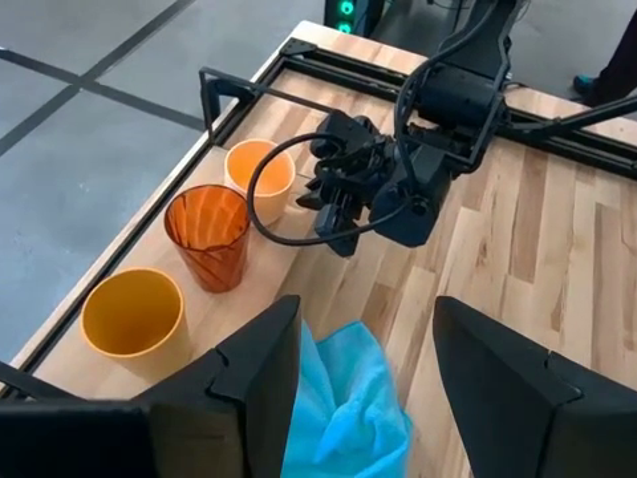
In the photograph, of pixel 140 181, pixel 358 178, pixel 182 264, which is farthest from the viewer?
pixel 140 181

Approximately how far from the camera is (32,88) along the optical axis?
2.09 metres

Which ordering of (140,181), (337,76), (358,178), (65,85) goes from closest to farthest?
(358,178), (337,76), (140,181), (65,85)

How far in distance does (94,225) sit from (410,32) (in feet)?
6.40

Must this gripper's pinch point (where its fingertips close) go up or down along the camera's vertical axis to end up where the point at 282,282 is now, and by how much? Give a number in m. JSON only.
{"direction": "down", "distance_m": 0.035}

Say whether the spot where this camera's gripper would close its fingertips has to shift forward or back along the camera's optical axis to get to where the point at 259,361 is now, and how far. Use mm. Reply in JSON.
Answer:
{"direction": "back", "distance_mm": 39}

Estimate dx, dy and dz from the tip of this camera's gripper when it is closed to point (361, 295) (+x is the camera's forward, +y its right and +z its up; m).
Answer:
(0.490, 0.046, -0.059)

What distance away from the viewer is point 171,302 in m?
0.43

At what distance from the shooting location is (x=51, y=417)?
0.117ft

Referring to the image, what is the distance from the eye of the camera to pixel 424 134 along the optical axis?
1.313 ft

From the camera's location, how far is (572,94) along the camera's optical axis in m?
2.31

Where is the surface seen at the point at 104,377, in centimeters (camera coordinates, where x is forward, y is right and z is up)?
(47.4, -23.3, -15.1)

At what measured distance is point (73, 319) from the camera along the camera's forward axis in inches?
20.83

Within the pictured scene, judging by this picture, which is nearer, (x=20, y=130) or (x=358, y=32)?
(x=20, y=130)

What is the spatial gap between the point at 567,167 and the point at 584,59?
2.32 meters

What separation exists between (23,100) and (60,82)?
186mm

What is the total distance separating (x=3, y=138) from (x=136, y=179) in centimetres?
63.7

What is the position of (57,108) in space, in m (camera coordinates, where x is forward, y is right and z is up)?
(2.027, -1.203, 0.604)

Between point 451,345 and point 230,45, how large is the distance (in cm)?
261.1

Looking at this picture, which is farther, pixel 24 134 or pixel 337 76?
pixel 24 134

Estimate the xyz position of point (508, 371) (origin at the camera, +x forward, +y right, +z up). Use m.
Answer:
(0.069, 0.031, -0.022)

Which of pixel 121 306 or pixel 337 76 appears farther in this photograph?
pixel 337 76

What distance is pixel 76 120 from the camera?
199.0cm

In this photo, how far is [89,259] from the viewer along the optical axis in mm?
1571

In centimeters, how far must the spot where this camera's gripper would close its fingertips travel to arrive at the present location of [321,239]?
33.0

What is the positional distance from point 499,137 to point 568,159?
136mm

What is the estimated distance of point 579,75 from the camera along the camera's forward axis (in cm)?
235.6
